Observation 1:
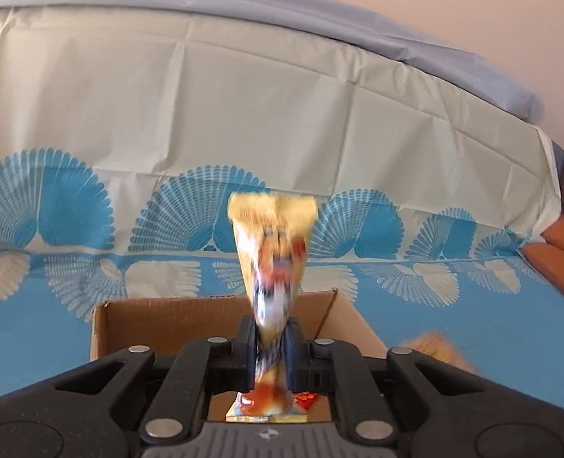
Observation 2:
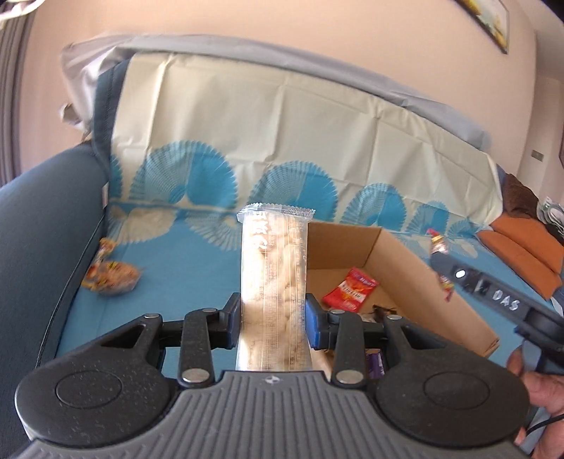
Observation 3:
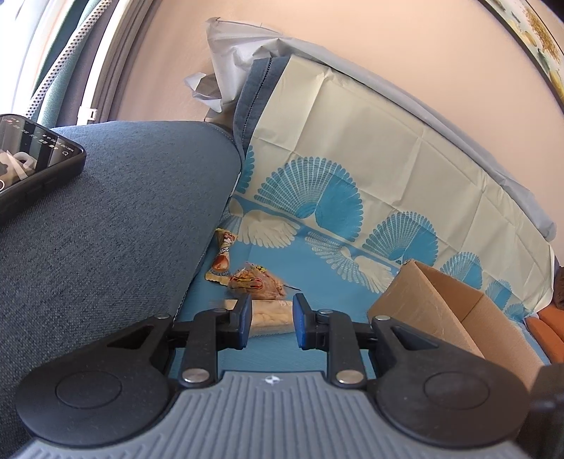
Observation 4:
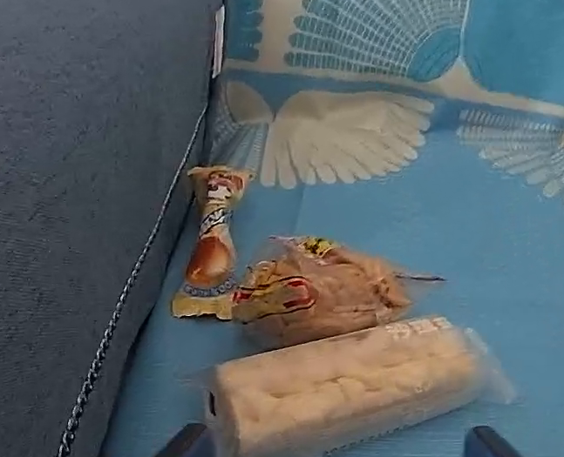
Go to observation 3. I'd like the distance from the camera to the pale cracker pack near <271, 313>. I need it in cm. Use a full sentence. Along the camera's viewing axis, the pale cracker pack near <271, 313> is 30.4 centimeters out.
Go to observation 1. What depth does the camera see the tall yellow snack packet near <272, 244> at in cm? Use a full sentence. The tall yellow snack packet near <272, 244> sits 14.5 centimeters from the camera.
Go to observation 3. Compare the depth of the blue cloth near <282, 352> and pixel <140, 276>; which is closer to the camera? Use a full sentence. Looking at the blue cloth near <282, 352> and pixel <140, 276>, what sits nearer the lens is pixel <140, 276>.
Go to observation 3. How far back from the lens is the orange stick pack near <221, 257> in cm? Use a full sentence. Relative to the camera, the orange stick pack near <221, 257> sits at a depth of 37.3 centimeters.
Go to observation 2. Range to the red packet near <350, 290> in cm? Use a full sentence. The red packet near <350, 290> is at a depth of 45.1 centimeters.
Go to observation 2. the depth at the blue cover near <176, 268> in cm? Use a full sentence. The distance from the camera to the blue cover near <176, 268> comes out to 46.0 centimeters.
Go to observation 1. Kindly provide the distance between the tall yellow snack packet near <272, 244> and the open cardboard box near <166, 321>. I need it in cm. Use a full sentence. Between the tall yellow snack packet near <272, 244> and the open cardboard box near <166, 321>, the distance is 24.8 centimeters.
